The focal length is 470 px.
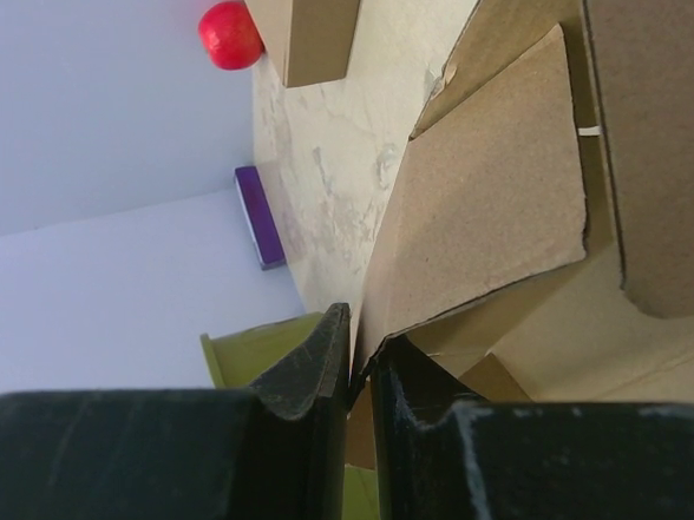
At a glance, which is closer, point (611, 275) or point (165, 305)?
point (611, 275)

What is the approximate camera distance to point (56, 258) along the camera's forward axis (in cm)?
80.3

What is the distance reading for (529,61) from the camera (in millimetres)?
113

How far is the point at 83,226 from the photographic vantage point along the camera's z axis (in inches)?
32.83

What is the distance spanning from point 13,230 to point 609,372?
901 mm

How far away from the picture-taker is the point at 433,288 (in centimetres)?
9.9

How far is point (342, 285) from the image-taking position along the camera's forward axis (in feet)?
1.804

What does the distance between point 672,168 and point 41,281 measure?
2.972 feet

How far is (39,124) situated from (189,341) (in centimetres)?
38.5

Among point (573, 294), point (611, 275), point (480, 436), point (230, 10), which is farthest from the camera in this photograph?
point (230, 10)

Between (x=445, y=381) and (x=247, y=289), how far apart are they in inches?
30.78

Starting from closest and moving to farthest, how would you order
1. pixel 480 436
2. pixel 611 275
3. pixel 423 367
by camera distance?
pixel 480 436, pixel 423 367, pixel 611 275

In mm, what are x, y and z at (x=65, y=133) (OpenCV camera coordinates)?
(-394, -177, 658)

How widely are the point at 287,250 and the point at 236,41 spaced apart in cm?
35.0

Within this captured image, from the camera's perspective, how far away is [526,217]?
0.287 feet

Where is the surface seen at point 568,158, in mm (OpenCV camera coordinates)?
(42, -19, 87)

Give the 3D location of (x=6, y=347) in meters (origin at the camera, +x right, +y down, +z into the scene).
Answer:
(-0.530, 0.136, 0.734)

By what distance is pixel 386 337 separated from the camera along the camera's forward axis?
0.103 m

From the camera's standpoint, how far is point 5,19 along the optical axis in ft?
1.653

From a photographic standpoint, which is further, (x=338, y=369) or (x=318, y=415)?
(x=338, y=369)

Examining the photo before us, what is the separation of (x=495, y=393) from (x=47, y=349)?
2.422ft

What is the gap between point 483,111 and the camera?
0.118 m

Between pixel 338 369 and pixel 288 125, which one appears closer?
pixel 338 369
